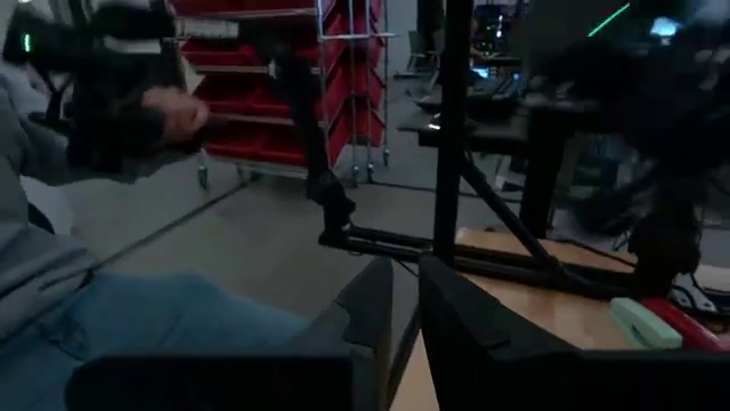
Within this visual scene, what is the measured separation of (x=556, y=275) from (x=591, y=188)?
1.08m

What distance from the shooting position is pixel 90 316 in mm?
586

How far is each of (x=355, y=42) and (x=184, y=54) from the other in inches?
53.55

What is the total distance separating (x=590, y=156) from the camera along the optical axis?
61.61 inches

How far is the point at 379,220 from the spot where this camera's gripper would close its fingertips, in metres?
2.36

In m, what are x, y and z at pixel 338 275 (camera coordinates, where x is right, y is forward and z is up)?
(-0.157, 1.924, -0.360)

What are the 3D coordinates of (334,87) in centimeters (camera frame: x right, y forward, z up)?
(-24.2, 265.0, 84.6)

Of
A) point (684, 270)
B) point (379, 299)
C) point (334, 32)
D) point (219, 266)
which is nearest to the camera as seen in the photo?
point (379, 299)

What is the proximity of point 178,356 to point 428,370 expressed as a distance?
1.821 ft

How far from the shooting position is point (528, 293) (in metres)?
0.67

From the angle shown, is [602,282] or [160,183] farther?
[160,183]

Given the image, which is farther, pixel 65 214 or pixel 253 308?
pixel 65 214

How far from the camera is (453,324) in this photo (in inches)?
2.75

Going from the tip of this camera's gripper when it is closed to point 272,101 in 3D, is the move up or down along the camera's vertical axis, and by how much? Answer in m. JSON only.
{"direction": "up", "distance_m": 0.770}

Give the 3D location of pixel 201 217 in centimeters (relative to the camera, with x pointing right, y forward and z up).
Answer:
(-115.6, 255.9, -7.9)

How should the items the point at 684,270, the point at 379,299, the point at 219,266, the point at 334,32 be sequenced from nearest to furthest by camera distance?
the point at 379,299 < the point at 684,270 < the point at 219,266 < the point at 334,32

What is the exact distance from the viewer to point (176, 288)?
0.69m

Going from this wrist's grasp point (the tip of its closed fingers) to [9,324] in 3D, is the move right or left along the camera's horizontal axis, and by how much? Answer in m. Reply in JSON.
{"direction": "left", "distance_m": 0.491}

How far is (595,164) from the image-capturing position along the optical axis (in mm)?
1556

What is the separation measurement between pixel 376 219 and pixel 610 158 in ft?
4.52

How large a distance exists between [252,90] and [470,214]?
6.020 feet

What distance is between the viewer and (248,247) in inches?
86.27

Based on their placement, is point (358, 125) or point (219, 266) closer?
point (219, 266)

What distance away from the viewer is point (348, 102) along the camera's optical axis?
9.427 feet

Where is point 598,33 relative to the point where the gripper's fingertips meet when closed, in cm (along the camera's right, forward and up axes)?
(17.9, 19.5, 16.1)

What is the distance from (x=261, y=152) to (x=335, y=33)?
3.203 ft

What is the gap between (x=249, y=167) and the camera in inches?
109.98
